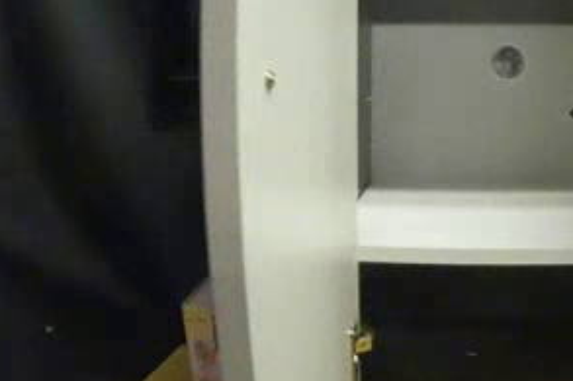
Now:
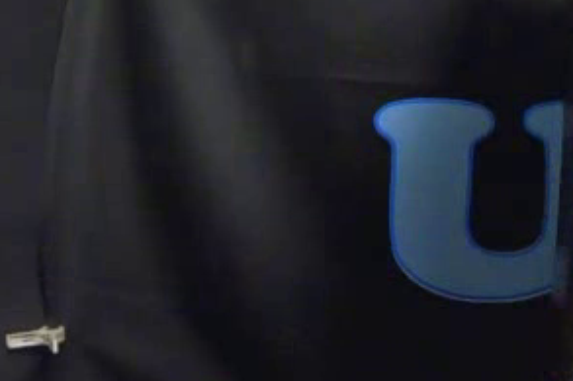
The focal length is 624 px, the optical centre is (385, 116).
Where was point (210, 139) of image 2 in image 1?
[69, 33]
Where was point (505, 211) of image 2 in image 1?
hidden
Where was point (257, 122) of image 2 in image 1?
[109, 15]
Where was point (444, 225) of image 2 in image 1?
hidden
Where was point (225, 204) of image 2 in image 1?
[84, 90]
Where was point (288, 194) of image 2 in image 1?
[138, 78]
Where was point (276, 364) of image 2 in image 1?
[137, 236]
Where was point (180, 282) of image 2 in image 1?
[49, 164]
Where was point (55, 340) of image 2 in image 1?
out of view
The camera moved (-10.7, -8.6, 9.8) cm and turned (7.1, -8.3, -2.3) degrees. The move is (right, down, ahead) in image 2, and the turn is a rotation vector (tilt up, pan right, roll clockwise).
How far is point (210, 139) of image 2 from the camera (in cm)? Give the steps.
Match in image 1: (69, 33)
Lens distortion: too large to triangulate
Depth by eye: about 83.6 cm
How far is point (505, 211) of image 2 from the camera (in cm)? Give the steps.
Match in image 1: hidden, so can't triangulate
Depth by eye: about 83.8 cm
